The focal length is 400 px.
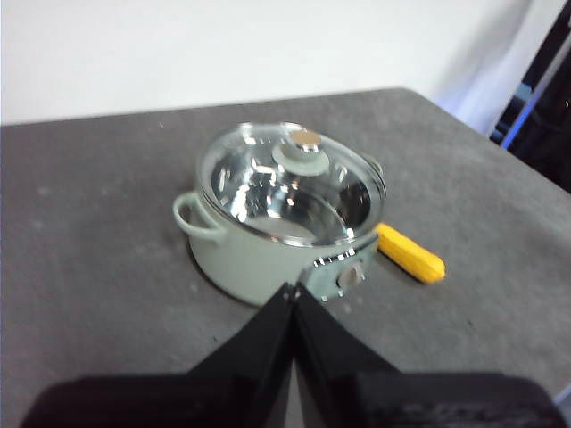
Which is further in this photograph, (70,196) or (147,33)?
(147,33)

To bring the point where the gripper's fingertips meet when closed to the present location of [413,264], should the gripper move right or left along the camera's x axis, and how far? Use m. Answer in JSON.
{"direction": "right", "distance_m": 0.176}

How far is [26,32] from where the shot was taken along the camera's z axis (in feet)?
2.032

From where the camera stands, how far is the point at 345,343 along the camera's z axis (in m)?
0.090

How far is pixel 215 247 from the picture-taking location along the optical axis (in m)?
0.457

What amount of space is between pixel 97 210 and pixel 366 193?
1.250ft

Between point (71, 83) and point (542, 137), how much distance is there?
1.585 m

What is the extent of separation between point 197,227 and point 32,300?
0.661 feet

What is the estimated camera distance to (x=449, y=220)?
0.731 meters

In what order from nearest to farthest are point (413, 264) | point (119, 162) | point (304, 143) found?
point (304, 143), point (413, 264), point (119, 162)

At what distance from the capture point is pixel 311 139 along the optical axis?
0.467 m

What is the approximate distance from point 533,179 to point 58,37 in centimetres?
96.6

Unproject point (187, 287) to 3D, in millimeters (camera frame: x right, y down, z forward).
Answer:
(-132, 93, 515)

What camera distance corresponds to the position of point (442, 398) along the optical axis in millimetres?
53

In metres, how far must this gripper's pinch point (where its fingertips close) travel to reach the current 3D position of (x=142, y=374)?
0.358

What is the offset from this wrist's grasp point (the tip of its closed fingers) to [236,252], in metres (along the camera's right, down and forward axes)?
(-0.060, 0.015, 0.308)

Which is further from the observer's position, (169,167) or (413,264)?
(169,167)

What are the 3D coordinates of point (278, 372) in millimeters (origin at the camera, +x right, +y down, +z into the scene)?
(-3, 39, 100)

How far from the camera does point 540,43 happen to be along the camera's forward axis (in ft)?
5.007

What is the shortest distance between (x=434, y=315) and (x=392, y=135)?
0.496 metres

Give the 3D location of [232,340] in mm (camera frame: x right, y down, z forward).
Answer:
(-14, 29, 92)

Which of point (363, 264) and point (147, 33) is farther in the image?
point (147, 33)

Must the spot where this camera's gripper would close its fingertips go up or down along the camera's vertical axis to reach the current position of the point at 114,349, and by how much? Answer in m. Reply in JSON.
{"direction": "down", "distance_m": 0.118}

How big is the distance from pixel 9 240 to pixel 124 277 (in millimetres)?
156

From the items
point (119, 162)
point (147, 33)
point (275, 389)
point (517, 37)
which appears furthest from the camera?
point (517, 37)

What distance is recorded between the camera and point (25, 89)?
0.672 m

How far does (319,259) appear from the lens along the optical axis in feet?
1.418
